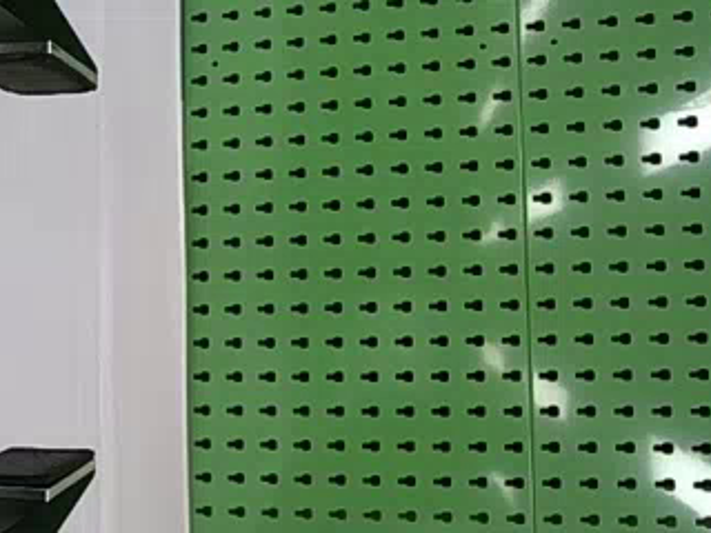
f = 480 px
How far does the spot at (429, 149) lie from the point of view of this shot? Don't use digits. Seventy-four centimetres.
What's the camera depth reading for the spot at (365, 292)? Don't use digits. Seventy-three centimetres.
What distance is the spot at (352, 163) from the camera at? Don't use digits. Seventy-four centimetres.
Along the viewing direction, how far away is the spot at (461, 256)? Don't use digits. Seventy-three centimetres.
